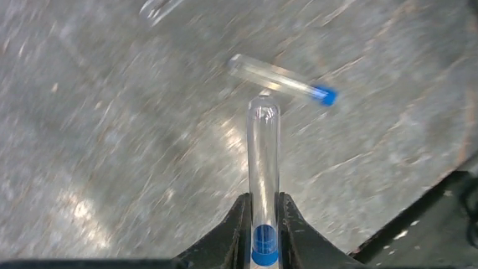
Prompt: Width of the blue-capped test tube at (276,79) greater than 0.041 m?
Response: no

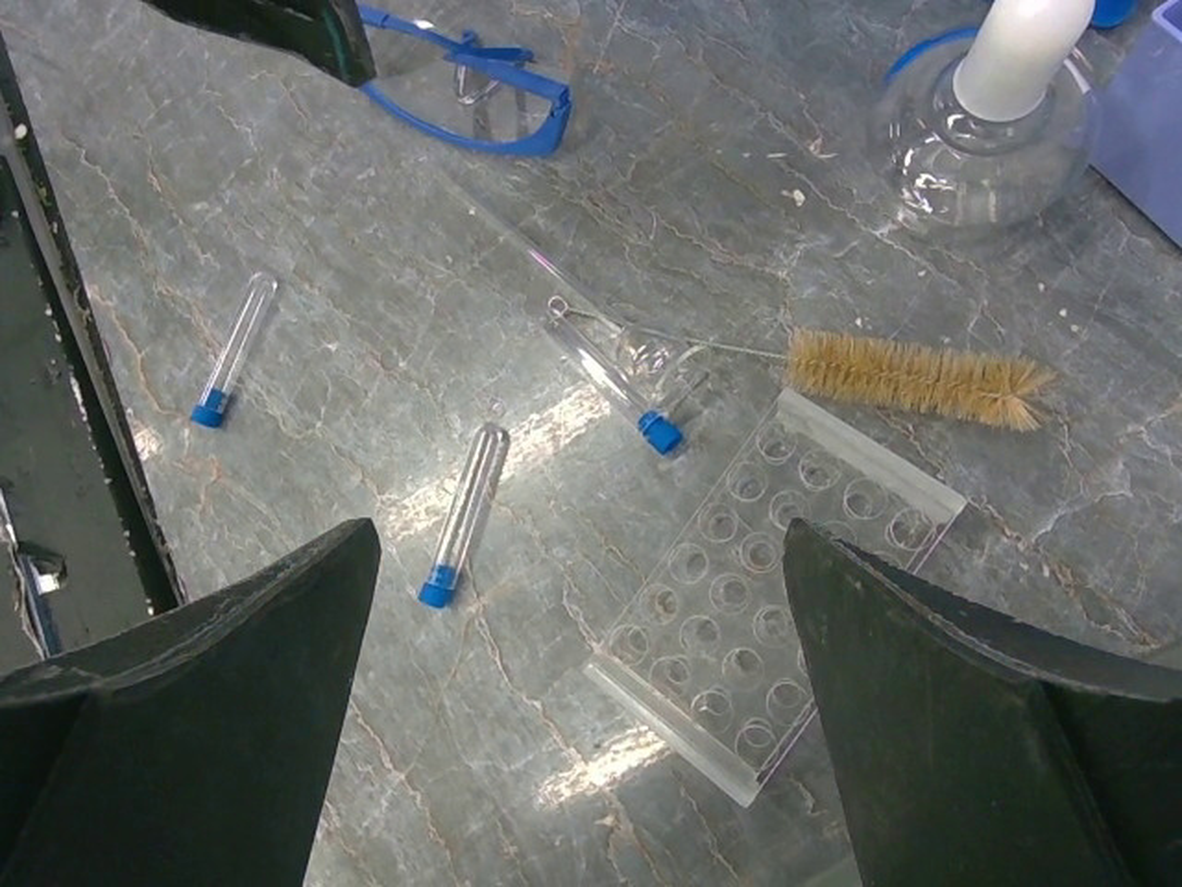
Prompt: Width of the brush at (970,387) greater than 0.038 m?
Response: no

